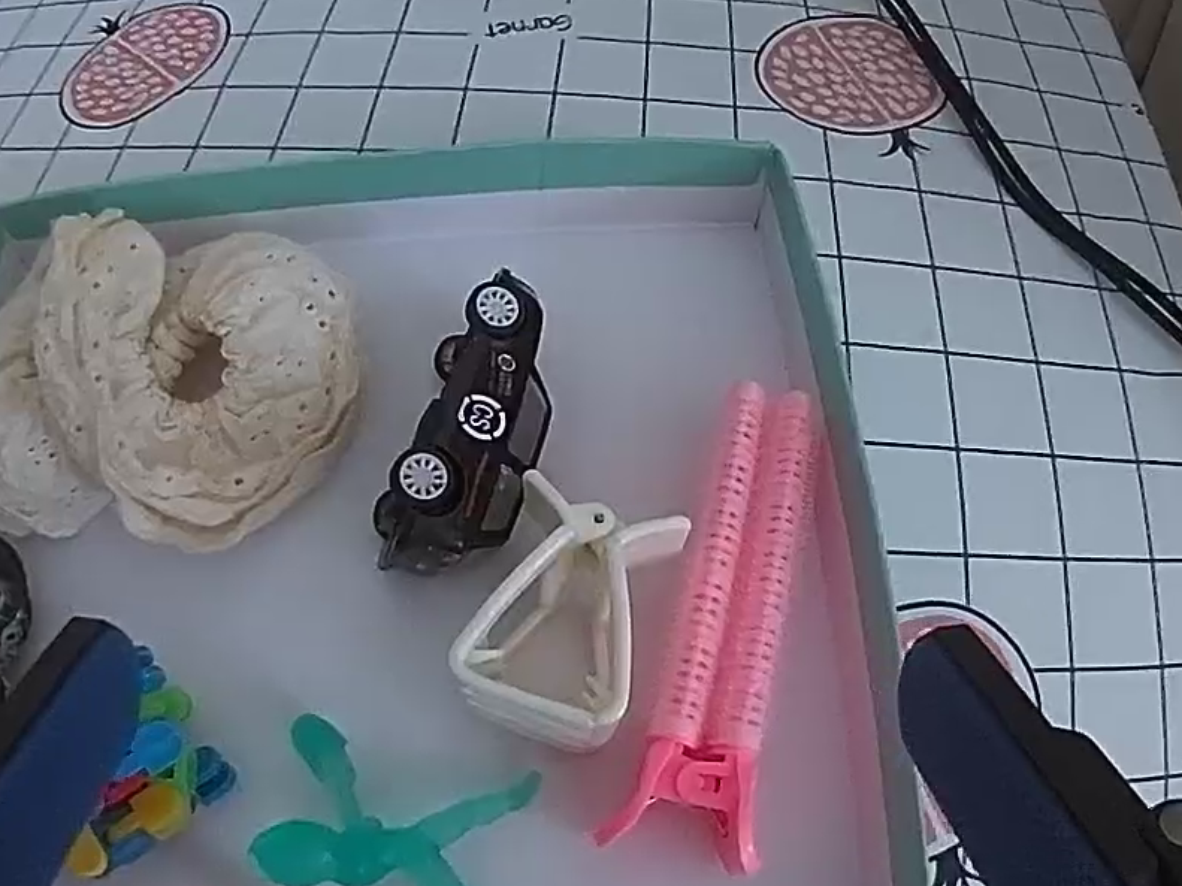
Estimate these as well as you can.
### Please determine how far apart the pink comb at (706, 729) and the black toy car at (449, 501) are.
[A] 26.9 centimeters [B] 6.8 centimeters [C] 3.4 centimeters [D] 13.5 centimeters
B

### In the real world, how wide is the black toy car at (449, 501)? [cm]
2.6 centimeters.

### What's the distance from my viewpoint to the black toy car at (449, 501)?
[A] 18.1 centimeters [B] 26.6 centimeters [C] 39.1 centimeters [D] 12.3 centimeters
A

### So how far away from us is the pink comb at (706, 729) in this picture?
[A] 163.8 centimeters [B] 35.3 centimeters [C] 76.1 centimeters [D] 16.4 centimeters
D

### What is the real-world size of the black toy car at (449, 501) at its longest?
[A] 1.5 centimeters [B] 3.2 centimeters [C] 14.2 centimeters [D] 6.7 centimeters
D

